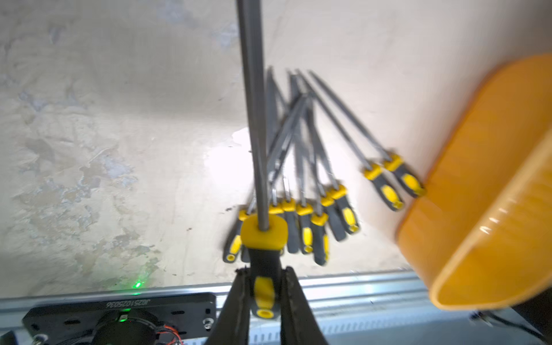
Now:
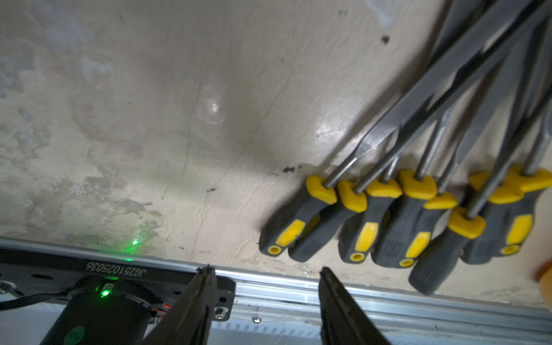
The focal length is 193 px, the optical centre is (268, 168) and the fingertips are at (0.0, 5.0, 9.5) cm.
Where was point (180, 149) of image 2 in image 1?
[170, 210]
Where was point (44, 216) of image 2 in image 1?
[82, 270]
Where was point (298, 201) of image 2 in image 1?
[237, 225]
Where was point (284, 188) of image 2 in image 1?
[229, 220]
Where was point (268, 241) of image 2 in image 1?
[226, 252]
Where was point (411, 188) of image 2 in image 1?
[285, 207]
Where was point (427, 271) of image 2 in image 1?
[320, 252]
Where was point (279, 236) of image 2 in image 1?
[230, 247]
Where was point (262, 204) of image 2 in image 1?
[219, 232]
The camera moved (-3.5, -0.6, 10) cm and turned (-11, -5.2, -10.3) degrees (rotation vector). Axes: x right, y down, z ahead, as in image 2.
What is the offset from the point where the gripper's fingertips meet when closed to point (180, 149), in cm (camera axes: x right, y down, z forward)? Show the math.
Same point in image 1: (170, 210)
Lens distortion: small, but non-square pixels can throw off triangulation
Estimated depth: about 9.5 cm
Right of the camera = (x - centre x) * depth / focal length = (180 - 268) * 9.5 / 193 = -4.3 cm
Down from the camera = (y - centre y) * depth / focal length = (149 - 168) * 9.5 / 193 = -0.9 cm
From the fingertips = (right, down, depth) - fingertips = (-4.3, -0.9, 9.5) - (0.0, 5.0, 9.5) = (-4.3, -5.9, 0.0) cm
Would closing now pinch that exact spot? no
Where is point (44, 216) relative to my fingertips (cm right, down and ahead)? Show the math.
Same point in image 1: (82, 270)
Lens distortion: small
Corrected for the turn = (82, 270) rotated by (11, 5.2, 10.3) degrees = (113, 193)
Disparity in x = 113 - 44 = 69 px
Pixels from centre = 113 - 268 = -155 px
Depth = (focal length * move right - pixels from centre * move ahead) / disparity = (193 * (-3.5) - (-155) * 10) / 69 = (-675.5 - (-1550)) / 69 = 874.5 / 69 = 12.7 cm
Right of the camera: about -14.8 cm
Down from the camera: about 3.0 cm
From the fingertips = (right, down, depth) - fingertips = (-14.8, 3.0, 12.7) - (0.0, 5.0, 9.5) = (-14.8, -2.0, 3.2) cm
Would closing now pinch that exact spot? no
